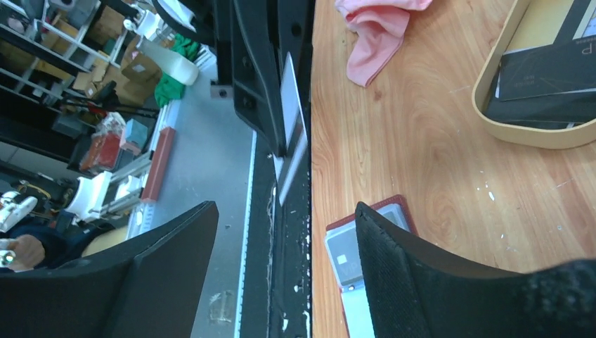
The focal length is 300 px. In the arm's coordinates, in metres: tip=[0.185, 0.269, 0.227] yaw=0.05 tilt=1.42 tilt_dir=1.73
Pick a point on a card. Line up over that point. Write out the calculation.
Card: at (292, 113)
Spot straight below the gripper: (417, 273)
Gap right in the image ≈ 0.005 m (measured parallel to the ground, though from here the point appears left of the landing spot)
Gap up in the image ≈ 0.057 m
Image right, in the arm's axes = (cos(yaw), sin(yaw)) = (cos(0.05), sin(0.05)) = (0.999, 0.050)
Image up, in the arm's axes = (-sin(yaw), cos(yaw)) = (-0.050, 0.999)
Move = gap right * image right + gap up * image up = 0.005 * (0.999, 0.050) + 0.057 * (-0.050, 0.999) = (0.002, 0.057) m
Target = tip + move = (0.185, 0.269) + (0.002, 0.057) = (0.187, 0.326) m
Length of the move = sqrt(0.002^2 + 0.057^2) = 0.057 m
Lined up to begin with (within 0.02 m)? 0.057 >= 0.02, so no
